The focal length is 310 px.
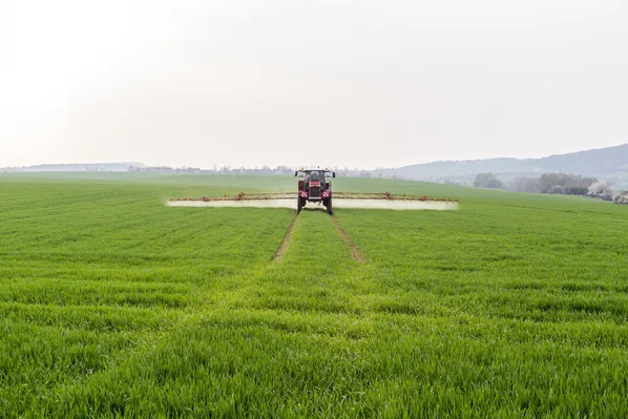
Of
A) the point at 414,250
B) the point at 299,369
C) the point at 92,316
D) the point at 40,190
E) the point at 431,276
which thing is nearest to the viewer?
the point at 299,369

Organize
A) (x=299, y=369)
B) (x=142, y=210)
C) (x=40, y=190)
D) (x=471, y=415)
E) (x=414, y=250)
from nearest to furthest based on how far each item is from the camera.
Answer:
1. (x=471, y=415)
2. (x=299, y=369)
3. (x=414, y=250)
4. (x=142, y=210)
5. (x=40, y=190)

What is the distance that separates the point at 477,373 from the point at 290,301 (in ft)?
14.8

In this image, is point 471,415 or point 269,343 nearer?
point 471,415

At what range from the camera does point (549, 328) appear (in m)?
5.92

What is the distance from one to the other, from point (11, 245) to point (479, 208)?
49156 millimetres

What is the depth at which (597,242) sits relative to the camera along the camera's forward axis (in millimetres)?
17769

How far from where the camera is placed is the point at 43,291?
7.68 meters

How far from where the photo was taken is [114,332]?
5459 millimetres

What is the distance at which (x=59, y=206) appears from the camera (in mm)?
35341

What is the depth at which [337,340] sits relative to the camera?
17.6ft

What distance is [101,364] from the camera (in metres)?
4.35

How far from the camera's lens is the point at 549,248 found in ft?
52.6

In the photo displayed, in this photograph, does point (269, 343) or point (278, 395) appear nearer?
point (278, 395)

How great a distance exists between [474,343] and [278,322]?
344 centimetres

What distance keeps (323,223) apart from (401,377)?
2128 centimetres

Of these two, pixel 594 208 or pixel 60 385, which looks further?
pixel 594 208

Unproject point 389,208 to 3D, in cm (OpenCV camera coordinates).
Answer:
(968, -11, 4038)

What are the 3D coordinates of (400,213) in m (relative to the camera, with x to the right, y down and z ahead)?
(9.41, 0.48, 34.00)

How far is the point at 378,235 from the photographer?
19.7 m

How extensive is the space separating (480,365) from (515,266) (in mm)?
9404

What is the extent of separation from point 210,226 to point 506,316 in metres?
19.7

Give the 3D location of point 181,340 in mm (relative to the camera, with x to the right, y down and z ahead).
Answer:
(-2118, 2096, 4990)
